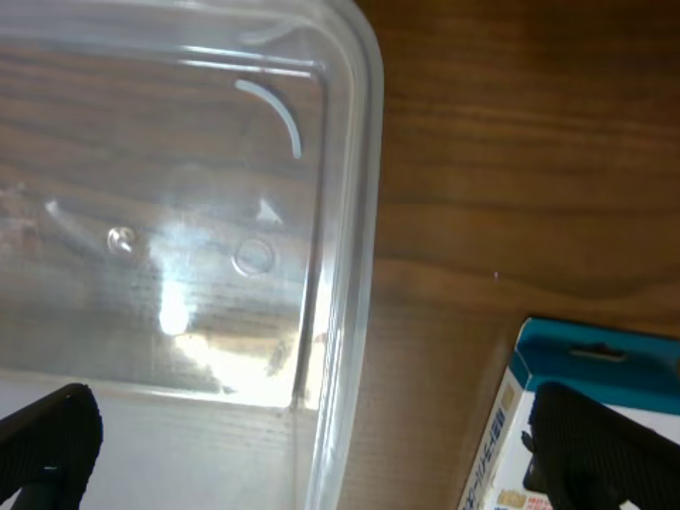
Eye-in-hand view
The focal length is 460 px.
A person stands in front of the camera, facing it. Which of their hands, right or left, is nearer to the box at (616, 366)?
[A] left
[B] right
[A]
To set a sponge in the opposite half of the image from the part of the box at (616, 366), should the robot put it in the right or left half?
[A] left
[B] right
[A]
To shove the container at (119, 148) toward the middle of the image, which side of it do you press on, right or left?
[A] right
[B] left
[B]
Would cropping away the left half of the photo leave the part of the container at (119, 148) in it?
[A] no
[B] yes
[A]
